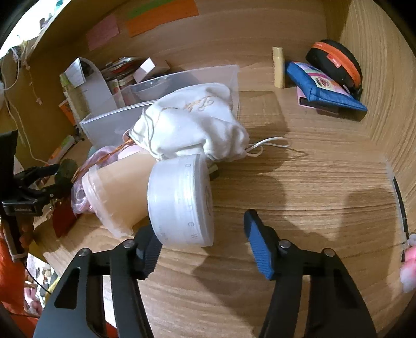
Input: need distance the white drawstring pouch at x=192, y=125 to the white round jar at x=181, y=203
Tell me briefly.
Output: roughly 0.064m
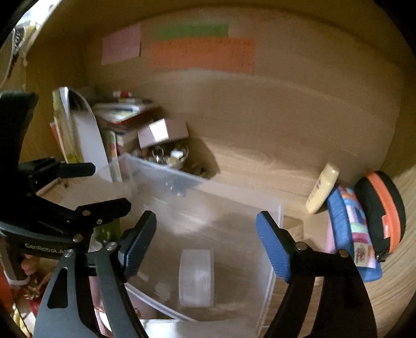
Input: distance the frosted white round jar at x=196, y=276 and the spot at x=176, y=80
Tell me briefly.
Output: Close to 0.328m.
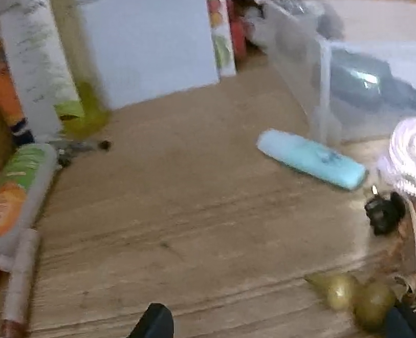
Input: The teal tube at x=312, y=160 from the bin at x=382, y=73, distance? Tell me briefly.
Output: Somewhere around 0.071m.
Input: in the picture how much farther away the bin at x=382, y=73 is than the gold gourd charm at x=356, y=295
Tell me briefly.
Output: Roughly 0.054m.
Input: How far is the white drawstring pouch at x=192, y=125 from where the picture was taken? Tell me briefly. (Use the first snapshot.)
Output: 0.117m from the camera.
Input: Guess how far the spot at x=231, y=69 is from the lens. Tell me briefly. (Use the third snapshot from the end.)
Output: 0.246m.
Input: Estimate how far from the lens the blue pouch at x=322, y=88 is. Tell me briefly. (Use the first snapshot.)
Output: The blue pouch at x=322, y=88 sits about 0.171m away.
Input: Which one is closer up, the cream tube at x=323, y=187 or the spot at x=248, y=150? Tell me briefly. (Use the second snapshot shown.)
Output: That would be the cream tube at x=323, y=187.
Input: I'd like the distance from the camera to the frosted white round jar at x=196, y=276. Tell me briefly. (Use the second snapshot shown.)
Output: Around 0.170m.
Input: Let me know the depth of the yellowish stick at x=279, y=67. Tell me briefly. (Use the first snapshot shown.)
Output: The yellowish stick at x=279, y=67 sits about 0.271m away.
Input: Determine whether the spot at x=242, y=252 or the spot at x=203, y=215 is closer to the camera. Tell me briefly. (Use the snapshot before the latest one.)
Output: The spot at x=242, y=252, by the look of it.
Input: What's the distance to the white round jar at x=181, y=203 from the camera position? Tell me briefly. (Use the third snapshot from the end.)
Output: I'd estimate 0.079m.
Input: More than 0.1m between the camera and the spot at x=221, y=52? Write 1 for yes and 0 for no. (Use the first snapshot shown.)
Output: 1
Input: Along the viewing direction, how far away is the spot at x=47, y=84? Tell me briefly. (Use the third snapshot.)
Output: It's roughly 0.263m from the lens.
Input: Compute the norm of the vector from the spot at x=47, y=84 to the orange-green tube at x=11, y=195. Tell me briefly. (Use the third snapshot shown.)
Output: About 0.112m, straight-line.
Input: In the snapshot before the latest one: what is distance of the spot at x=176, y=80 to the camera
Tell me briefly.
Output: 0.270m or so.
